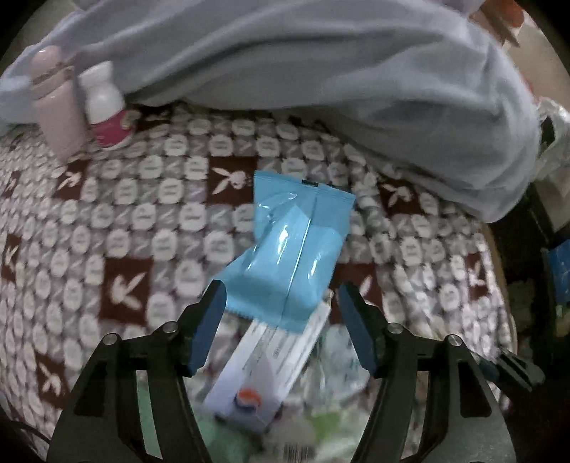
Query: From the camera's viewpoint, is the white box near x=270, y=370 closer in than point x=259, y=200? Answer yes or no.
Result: Yes
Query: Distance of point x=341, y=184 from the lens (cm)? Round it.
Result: 21 centimeters
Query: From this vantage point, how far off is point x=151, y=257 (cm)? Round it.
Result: 16 centimeters
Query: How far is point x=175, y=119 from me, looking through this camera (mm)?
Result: 215 millimeters
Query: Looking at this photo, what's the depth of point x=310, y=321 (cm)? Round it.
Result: 14 centimeters
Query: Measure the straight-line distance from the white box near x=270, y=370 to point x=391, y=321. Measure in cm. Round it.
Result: 11 centimeters
